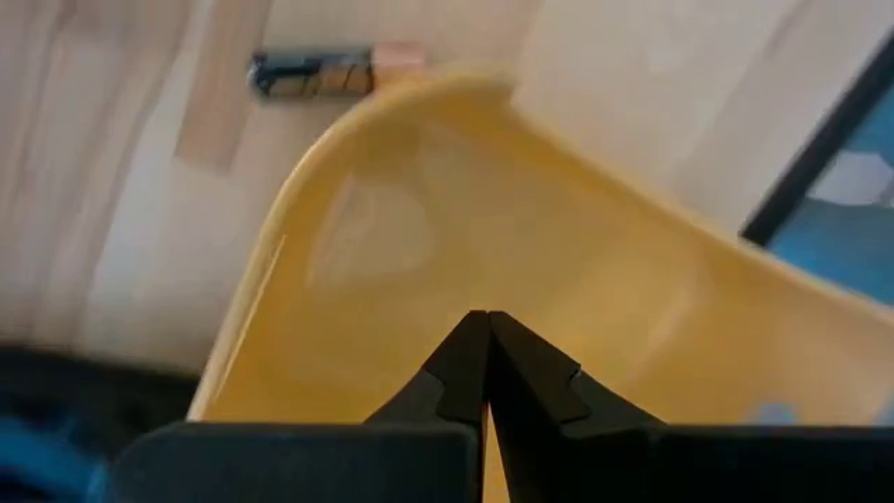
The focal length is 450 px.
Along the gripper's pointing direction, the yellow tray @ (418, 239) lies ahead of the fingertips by 2.7 inches.
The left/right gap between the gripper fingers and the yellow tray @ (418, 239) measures 0.9 inches left.
